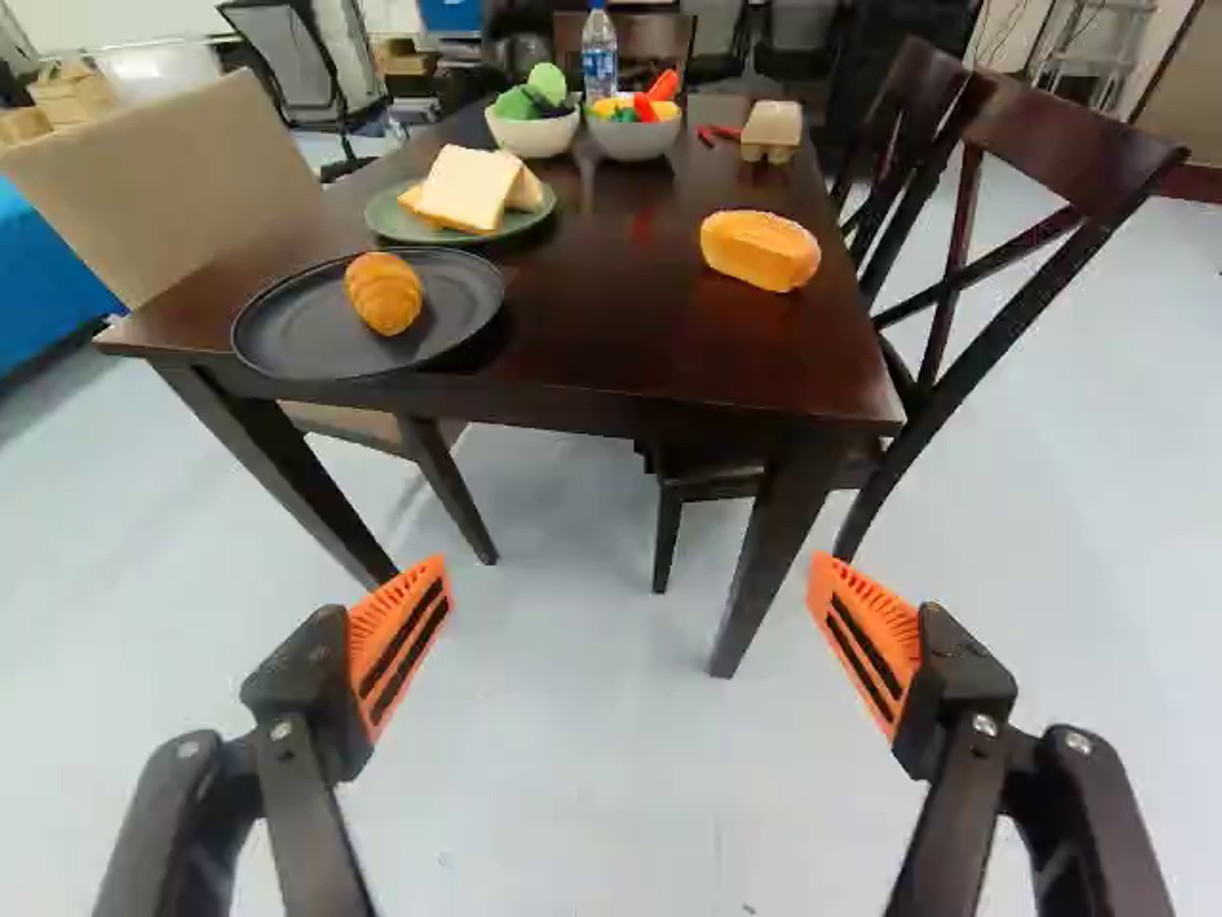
1. Which way in the image, up or down, should the robot move the beige carton at column 770, row 132 to put it at the black plate at column 461, row 316?
down
2. When the croissant is moved to the orange loaf, does it go right or left in the photo?
right
3. With the camera as the reference point, is the orange loaf closer or farther than the bottle?
closer
4. In camera depth, does carrying the black plate at column 461, row 316 to the bottle take it farther from the lens or closer to the lens?
farther
5. To get to the orange loaf in this view, which way must the green plate at column 472, row 235 slide, left or right?
right
6. In terms of the image's left and right, which way does the croissant go to reach the beige carton at column 770, row 132?
right
7. Is the beige carton at column 770, row 132 less than 2 inches wide from edge to edge?
no
